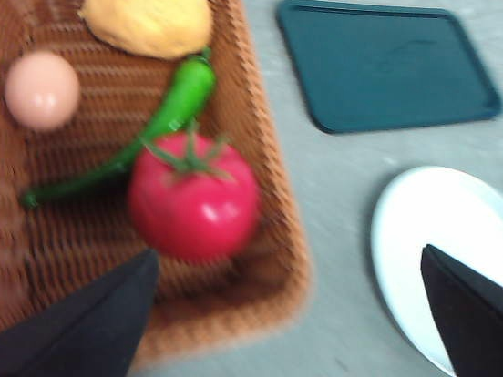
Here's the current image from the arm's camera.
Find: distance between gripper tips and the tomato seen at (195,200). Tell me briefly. Around 12.7 cm to the tomato seen at (195,200).
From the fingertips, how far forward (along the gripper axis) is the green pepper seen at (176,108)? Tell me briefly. Approx. 19.7 cm.
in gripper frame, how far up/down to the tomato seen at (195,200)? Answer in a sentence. It's 3.4 cm down.
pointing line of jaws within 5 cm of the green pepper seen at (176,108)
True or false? false
